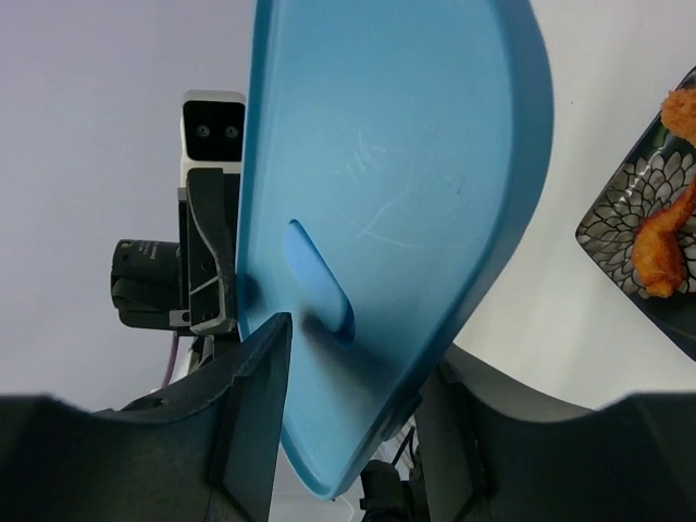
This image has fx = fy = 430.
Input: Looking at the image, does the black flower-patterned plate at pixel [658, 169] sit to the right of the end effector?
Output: Yep.
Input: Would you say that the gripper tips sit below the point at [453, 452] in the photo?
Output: Nope.
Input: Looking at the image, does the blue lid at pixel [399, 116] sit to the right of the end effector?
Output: Yep.
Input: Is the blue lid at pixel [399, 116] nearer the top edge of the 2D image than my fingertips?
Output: Yep.
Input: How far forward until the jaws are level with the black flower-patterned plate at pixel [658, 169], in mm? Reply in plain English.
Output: Depth-wise, along the approach, the black flower-patterned plate at pixel [658, 169] lies in front of the fingers by 238 mm.
